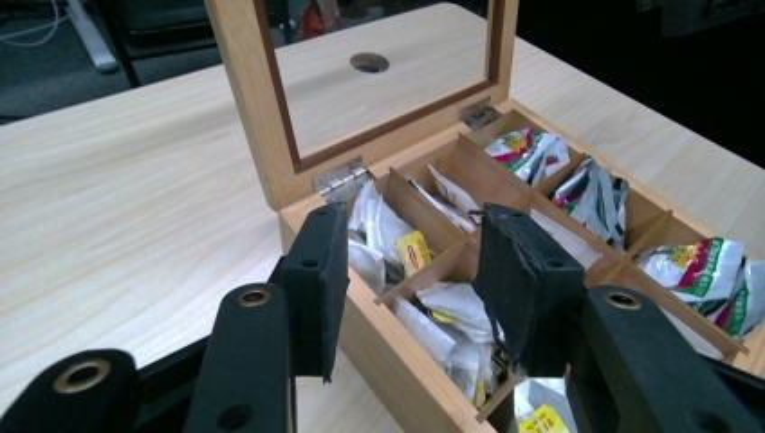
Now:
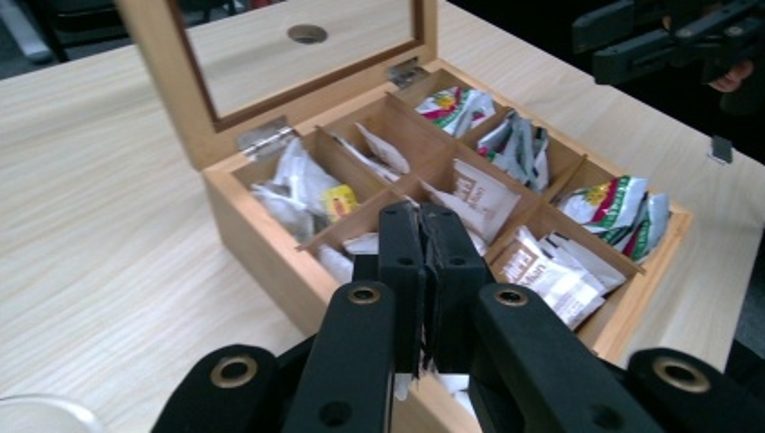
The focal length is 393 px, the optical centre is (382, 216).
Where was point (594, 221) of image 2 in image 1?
[682, 285]
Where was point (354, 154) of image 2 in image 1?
[429, 199]
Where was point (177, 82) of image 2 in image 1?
[267, 126]
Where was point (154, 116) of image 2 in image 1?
[223, 142]
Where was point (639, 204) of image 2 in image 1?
[736, 272]
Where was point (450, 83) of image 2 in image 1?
[521, 125]
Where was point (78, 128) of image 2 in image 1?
[153, 152]
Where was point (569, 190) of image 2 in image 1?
[649, 246]
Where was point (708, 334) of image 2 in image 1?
out of view
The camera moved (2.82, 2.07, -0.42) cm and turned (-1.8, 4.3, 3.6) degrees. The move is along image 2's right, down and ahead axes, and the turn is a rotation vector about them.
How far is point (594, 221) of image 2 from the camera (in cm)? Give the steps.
Same point in image 1: (682, 285)
Lens distortion: small
With the camera's turn undone = (682, 285) rotated by (1.8, -4.3, -3.6) degrees = (640, 252)
Parallax in x = 640 - 594 = 46 px
Pixels from centre = 640 - 382 = 258 px
Depth = (focal length * move right - pixels from centre * move ahead) / parallax = (393 * 2.82 - 258 * (-0.42)) / 46 = (1108.26 - (-108.36)) / 46 = 1216.62 / 46 = 26.4 cm
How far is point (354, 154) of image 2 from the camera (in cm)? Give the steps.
Same point in image 1: (429, 199)
Lens distortion: small
With the camera's turn undone = (429, 199) rotated by (1.8, -4.3, -3.6) degrees = (398, 185)
Parallax in x = 398 - 354 = 44 px
Pixels from centre = 398 - 382 = 16 px
Depth = (focal length * move right - pixels from centre * move ahead) / parallax = (393 * 2.82 - 16 * (-0.42)) / 44 = (1108.26 - (-6.72)) / 44 = 1114.98 / 44 = 25.3 cm
